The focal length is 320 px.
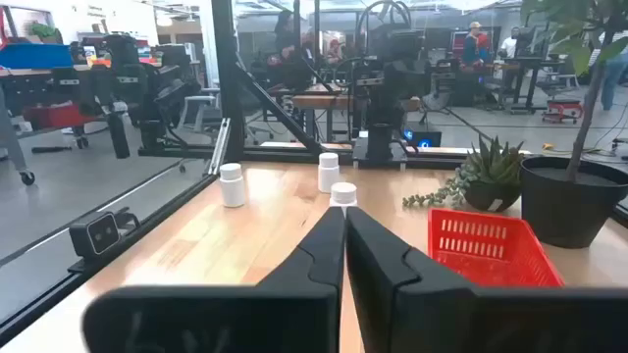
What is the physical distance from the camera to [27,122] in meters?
2.696

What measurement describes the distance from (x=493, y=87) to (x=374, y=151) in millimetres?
3590

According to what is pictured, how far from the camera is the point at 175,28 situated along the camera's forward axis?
3514 millimetres

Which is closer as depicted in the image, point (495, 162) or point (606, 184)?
point (606, 184)

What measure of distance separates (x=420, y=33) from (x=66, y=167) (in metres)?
3.451

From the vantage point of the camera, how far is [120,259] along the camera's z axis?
0.417 metres

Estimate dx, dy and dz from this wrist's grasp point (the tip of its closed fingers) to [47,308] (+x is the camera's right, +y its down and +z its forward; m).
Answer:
(-0.294, 0.123, 0.228)

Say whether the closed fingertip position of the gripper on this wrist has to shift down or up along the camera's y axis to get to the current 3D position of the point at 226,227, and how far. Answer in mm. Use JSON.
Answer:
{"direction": "down", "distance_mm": 62}

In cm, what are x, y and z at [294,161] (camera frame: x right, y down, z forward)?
(-4.6, -3.6, 79.1)

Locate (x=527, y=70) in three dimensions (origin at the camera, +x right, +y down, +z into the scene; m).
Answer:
(2.452, -1.213, 3.616)

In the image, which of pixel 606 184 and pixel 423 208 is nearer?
pixel 606 184

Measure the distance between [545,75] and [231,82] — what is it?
14.376ft

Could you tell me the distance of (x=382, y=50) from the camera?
0.575 m

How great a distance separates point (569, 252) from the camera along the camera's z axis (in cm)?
41.6

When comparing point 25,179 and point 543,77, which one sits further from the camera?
point 543,77

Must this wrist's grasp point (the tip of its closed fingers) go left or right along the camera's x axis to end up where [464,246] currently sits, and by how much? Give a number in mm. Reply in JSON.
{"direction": "right", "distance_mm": 184}

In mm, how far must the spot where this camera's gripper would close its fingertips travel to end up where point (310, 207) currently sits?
450

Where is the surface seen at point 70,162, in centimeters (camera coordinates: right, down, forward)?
(-238.9, -13.4, 309.8)

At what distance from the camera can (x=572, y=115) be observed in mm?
3851

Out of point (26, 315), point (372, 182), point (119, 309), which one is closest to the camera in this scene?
point (119, 309)

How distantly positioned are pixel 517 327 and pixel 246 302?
3.0 cm

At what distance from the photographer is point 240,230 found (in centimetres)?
48.4

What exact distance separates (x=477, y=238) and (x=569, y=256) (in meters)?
0.129

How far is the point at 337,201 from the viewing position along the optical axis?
0.452 metres

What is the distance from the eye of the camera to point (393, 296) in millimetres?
63

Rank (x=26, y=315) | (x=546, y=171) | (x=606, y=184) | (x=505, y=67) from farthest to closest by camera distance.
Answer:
(x=505, y=67), (x=546, y=171), (x=606, y=184), (x=26, y=315)

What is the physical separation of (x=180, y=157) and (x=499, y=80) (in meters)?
3.854
